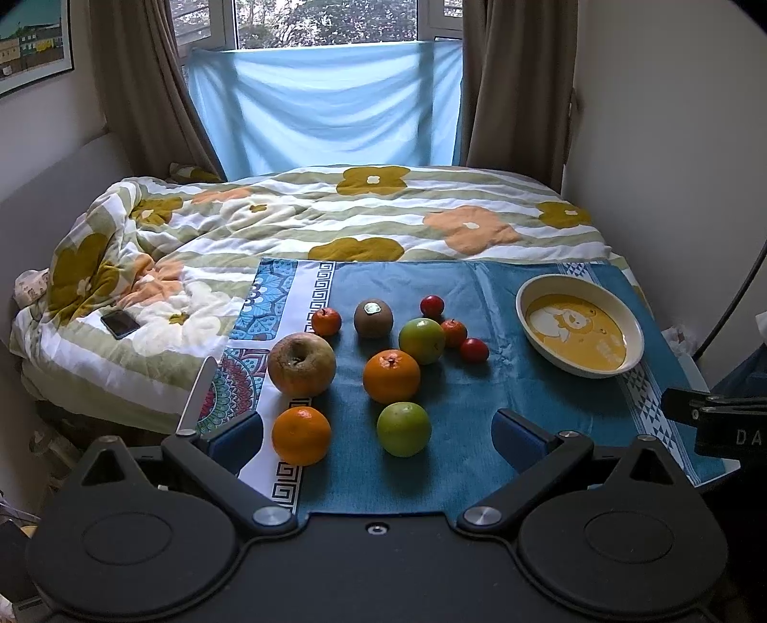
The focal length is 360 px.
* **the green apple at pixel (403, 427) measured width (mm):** 52
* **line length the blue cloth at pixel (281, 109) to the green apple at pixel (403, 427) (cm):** 167.7
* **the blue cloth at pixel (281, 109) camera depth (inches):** 56.4
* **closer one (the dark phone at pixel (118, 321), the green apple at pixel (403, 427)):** green apple
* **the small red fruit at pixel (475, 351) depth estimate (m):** 0.417
